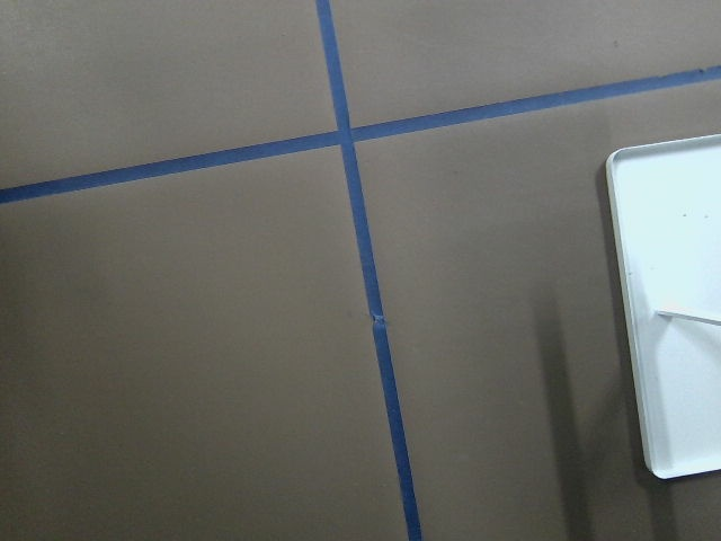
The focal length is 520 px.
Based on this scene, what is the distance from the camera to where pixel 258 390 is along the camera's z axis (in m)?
0.383

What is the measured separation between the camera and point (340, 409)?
385mm

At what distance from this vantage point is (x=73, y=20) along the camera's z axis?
14.82 inches

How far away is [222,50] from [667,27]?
0.326 m

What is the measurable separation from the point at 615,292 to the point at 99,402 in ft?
1.268

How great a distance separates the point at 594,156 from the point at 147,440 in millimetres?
388

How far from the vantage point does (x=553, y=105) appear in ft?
1.257

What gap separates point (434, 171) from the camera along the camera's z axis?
0.383 m

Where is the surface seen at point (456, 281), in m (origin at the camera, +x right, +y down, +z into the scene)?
(0.070, 0.006, 0.384)

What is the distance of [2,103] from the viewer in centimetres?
37.7

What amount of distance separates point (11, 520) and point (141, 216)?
0.796 ft

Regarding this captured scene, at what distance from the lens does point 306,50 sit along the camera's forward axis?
37.9cm

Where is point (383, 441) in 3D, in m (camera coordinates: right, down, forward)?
(0.017, 0.123, 0.386)

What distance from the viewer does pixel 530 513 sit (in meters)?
0.388

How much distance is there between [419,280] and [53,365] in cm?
27.4

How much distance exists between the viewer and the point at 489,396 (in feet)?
1.267

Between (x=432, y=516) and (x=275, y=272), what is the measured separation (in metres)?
0.214

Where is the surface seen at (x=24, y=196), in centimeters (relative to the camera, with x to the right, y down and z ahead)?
(-24.4, -5.6, 37.8)
